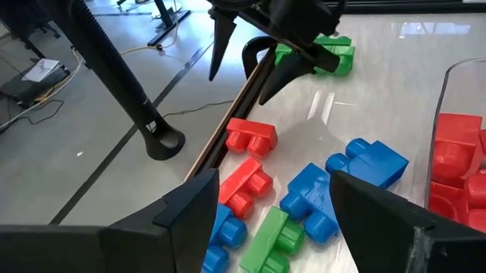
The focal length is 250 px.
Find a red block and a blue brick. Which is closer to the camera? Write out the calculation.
Red block: at (252, 136), depth ≈ 31.2 cm
Blue brick: at (228, 233), depth ≈ 23.8 cm
Compare the depths: 23.8 < 31.2
Answer: blue brick
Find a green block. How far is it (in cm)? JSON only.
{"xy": [279, 237], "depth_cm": 22.7}
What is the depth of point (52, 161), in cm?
175.5
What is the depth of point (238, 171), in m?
0.280
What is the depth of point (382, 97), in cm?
34.4
